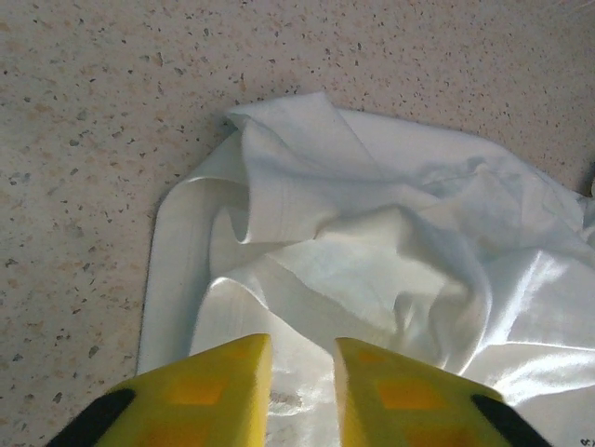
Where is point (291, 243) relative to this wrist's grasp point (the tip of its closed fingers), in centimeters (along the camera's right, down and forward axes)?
(-0.4, -2.5, 6.3)

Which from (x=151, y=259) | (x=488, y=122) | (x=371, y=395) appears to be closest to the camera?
(x=371, y=395)

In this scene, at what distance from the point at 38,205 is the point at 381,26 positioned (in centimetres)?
22.0

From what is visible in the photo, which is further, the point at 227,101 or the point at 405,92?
the point at 405,92

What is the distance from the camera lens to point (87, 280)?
0.460ft

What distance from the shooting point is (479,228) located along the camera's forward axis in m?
0.269

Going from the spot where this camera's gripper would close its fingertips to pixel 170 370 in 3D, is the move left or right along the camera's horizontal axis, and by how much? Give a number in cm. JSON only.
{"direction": "left", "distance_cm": 2.6}

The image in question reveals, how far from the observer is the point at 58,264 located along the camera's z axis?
13.5cm

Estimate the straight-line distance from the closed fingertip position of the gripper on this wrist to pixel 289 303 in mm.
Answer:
59

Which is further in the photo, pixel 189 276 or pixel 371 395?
pixel 189 276

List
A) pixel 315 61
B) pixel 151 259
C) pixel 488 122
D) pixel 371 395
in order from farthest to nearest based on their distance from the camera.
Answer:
pixel 488 122 → pixel 315 61 → pixel 151 259 → pixel 371 395

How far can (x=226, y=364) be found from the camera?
2.90 inches

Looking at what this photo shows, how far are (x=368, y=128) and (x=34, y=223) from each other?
0.585ft

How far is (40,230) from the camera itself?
13.3cm

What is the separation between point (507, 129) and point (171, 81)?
0.281 meters

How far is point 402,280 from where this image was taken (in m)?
0.165

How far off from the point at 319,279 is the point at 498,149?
0.736 ft

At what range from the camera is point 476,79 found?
11.42 inches

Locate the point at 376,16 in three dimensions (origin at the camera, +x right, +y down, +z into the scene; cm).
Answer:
(5.2, -13.5, 23.4)

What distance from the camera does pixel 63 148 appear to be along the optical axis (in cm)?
13.9

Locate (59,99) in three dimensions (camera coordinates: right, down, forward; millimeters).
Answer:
(-92, -48, 139)

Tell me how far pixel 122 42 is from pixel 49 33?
2.6 centimetres

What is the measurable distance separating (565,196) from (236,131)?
0.349m

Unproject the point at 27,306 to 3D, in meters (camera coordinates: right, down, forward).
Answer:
(-0.098, 0.030, 0.130)

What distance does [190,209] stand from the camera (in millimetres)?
163

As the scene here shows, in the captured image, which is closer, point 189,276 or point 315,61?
point 189,276

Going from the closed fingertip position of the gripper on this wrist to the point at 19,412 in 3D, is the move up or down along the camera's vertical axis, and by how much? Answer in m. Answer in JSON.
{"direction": "down", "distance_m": 0.032}
